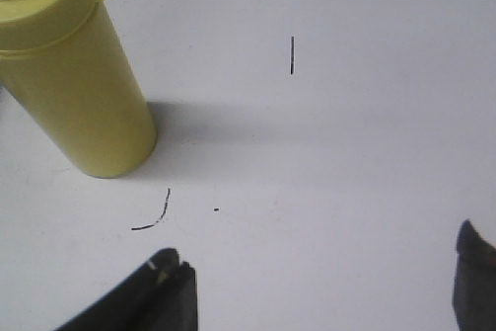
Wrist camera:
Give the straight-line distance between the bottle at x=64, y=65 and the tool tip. about 17.9 centimeters
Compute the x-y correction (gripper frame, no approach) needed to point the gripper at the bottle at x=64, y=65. 12.0 centimeters to the left and 2.6 centimeters up
